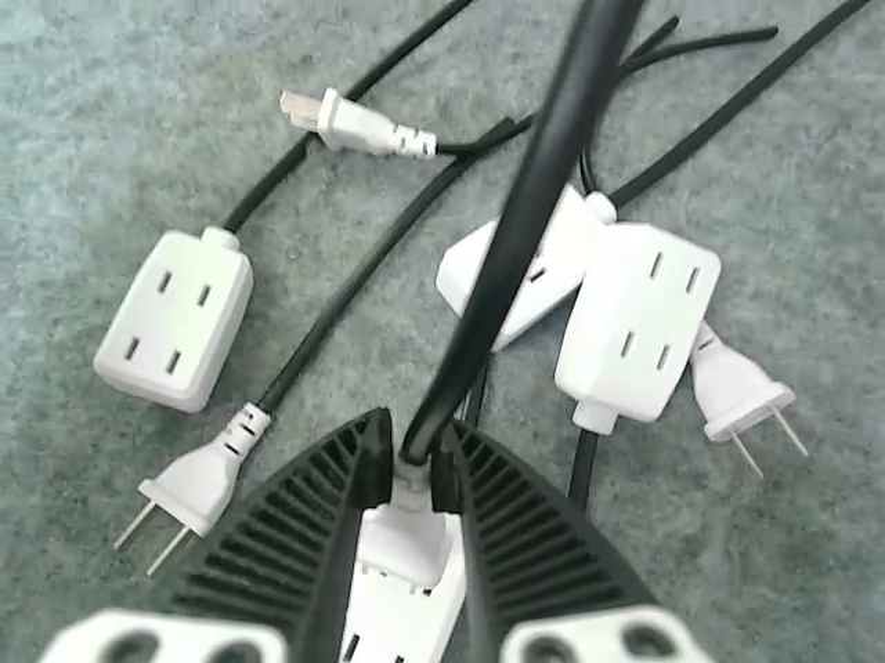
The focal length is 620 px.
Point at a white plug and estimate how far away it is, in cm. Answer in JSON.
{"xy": [163, 348], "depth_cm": 18.1}
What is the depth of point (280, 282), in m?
0.208
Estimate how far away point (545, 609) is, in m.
0.082
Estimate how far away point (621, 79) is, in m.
0.221
